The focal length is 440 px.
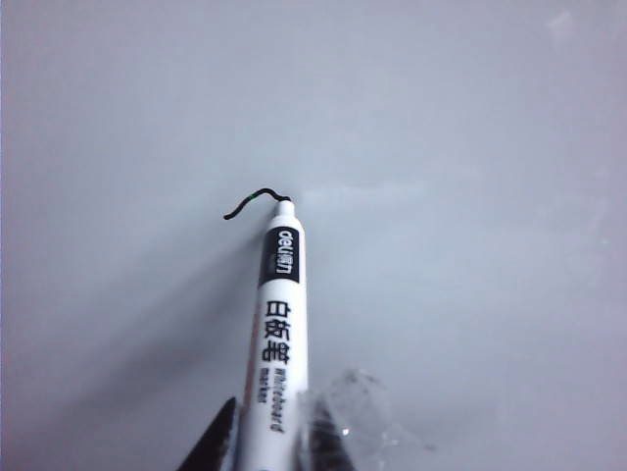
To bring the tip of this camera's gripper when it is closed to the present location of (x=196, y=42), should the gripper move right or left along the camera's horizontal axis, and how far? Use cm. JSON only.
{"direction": "left", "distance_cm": 3.5}

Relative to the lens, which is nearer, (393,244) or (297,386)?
(297,386)

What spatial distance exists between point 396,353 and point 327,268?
4.4 centimetres

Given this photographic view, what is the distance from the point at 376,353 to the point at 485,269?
2.26 inches

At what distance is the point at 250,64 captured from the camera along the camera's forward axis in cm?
15.8

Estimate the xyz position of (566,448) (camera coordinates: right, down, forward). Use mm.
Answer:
(96, 83, 172)

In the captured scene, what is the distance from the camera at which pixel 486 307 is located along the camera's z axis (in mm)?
163

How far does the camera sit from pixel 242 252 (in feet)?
0.626

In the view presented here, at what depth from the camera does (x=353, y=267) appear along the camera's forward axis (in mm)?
175

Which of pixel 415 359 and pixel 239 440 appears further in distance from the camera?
pixel 415 359

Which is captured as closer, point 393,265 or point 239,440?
point 239,440

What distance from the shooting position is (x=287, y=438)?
0.279ft

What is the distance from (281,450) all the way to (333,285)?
103 millimetres

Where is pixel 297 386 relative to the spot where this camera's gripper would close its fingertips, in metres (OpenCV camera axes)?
(0.004, -0.004, 0.003)

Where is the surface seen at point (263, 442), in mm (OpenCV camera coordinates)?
(-10, 38, 82)

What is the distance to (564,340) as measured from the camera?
0.158 m

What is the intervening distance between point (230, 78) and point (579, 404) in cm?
17.4

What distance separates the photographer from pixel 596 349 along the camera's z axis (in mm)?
155

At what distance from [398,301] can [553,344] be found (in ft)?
0.183

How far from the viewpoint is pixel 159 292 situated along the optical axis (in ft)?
0.682

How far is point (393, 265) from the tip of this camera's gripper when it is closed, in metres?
0.085

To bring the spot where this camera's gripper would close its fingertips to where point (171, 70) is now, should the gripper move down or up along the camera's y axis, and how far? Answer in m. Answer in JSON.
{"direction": "up", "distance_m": 0.098}

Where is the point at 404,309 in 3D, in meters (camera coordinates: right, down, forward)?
(0.033, 0.029, 0.172)

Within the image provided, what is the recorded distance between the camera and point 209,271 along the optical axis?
0.655 ft

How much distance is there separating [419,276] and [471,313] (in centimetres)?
2.3
